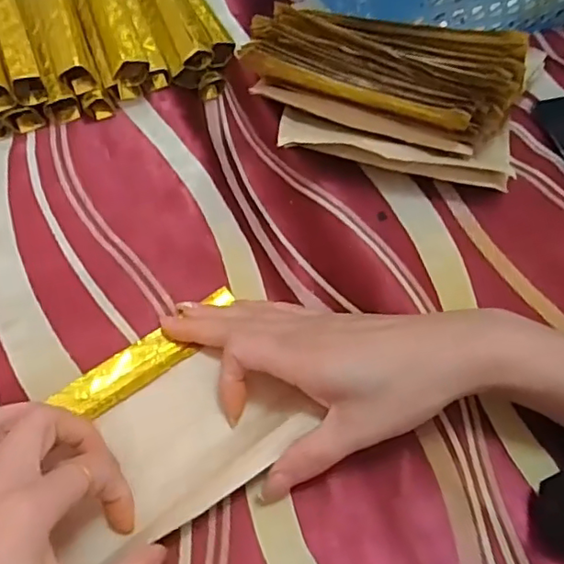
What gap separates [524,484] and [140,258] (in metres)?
0.24

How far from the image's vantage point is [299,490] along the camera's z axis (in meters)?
0.30

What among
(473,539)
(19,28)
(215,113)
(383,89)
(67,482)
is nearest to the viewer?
(67,482)

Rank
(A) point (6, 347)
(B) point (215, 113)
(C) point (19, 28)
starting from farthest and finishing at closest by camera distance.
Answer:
(B) point (215, 113) > (C) point (19, 28) > (A) point (6, 347)

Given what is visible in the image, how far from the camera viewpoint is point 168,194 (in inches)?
15.22

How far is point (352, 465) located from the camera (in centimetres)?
30.3

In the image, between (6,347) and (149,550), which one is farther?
(6,347)

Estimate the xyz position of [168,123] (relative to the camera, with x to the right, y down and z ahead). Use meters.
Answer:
(-0.082, -0.116, 0.426)

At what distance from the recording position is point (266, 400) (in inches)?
12.32

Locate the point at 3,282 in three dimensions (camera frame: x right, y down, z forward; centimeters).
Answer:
(-16.5, 0.0, 35.0)

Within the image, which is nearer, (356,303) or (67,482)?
(67,482)

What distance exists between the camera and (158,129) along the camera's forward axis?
42.0 centimetres

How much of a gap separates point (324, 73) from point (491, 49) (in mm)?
103

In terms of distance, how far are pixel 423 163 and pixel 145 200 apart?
0.18 metres

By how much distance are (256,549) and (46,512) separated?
99 millimetres

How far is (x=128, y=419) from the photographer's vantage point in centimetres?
30.9

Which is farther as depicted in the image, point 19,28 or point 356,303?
point 19,28

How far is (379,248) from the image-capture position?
1.187ft

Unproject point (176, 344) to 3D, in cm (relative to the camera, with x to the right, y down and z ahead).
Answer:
(-5.9, 3.4, 33.2)

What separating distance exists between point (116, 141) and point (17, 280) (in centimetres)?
12.1

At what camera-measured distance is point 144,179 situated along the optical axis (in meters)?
0.39

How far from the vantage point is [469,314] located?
0.30 meters

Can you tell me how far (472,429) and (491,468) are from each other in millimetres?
21
